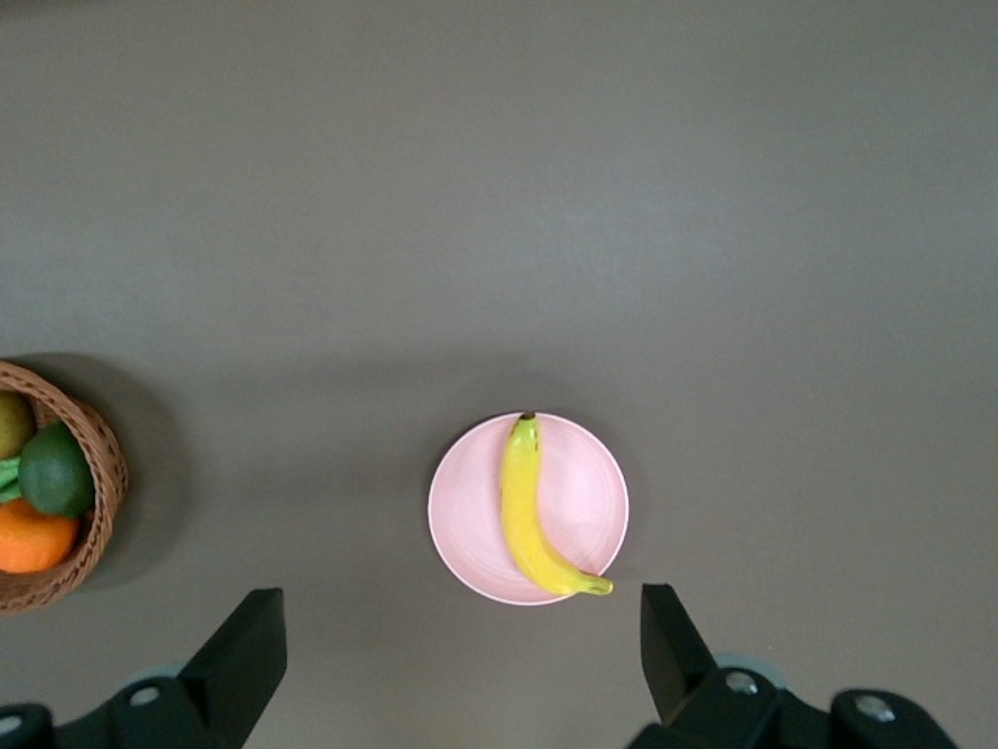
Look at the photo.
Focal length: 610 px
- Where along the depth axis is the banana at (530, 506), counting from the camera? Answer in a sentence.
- The camera depth at the banana at (530, 506) is 59.5cm.
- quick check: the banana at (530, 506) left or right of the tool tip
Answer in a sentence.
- From the hand's current position, the banana at (530, 506) is to the right.
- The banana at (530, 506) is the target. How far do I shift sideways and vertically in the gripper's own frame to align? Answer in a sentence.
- The alignment correction needed for the banana at (530, 506) in the tool frame is 4.2cm to the right and 11.7cm down.
